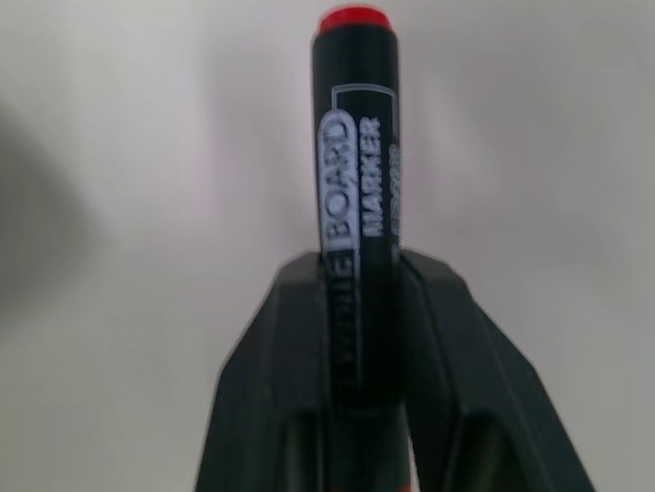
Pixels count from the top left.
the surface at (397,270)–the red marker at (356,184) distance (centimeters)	1.7
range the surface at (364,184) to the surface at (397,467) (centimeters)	5.1
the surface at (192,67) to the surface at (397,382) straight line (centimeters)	10.4
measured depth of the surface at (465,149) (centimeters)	12.1
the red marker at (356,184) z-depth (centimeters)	8.3
